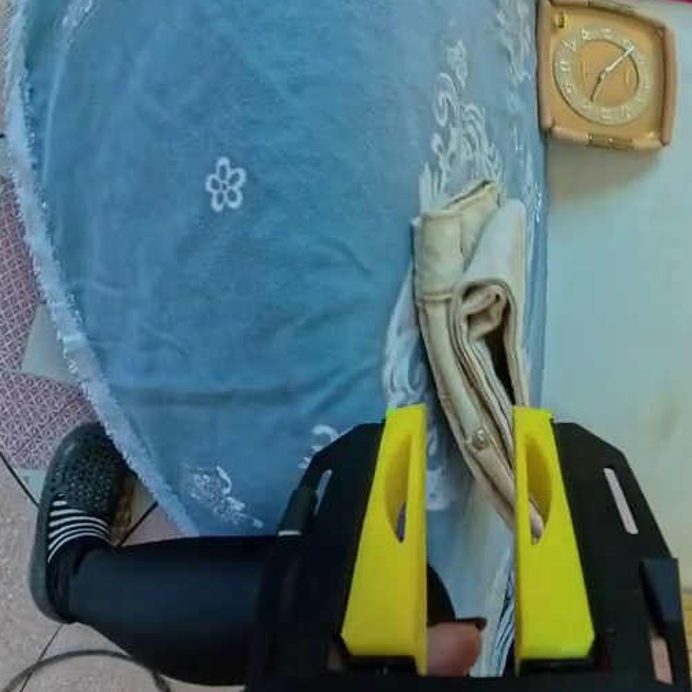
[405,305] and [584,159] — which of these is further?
[584,159]

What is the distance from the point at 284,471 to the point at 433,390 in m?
0.151

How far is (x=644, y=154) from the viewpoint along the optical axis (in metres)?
1.074

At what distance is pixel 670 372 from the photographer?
129.6 centimetres

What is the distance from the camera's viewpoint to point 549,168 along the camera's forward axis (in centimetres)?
128.9

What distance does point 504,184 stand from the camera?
2.221ft

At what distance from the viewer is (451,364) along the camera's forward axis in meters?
0.288

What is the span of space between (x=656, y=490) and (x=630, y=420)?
0.537 meters

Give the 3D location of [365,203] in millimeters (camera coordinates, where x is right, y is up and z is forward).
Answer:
(10, 97, 262)

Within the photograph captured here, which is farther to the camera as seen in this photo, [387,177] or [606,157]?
[606,157]

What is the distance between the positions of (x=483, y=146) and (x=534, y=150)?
667mm

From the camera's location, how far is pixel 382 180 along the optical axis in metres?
0.270

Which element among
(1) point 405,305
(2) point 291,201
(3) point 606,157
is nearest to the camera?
(2) point 291,201

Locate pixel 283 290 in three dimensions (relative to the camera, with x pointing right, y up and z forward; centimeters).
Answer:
(-4.2, 3.7, 26.4)

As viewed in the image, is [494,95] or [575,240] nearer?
[494,95]

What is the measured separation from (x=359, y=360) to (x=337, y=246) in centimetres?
8.4

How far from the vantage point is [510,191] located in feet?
2.357

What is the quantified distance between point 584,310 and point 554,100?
2.828 ft

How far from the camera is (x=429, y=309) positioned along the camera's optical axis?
11.31 inches

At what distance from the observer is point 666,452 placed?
1426 mm

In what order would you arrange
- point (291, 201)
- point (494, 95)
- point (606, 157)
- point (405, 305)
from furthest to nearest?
point (606, 157), point (494, 95), point (405, 305), point (291, 201)

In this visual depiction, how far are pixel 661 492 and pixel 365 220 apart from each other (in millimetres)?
2271

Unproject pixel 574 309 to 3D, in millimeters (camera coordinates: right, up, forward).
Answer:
(949, 192, 1454)
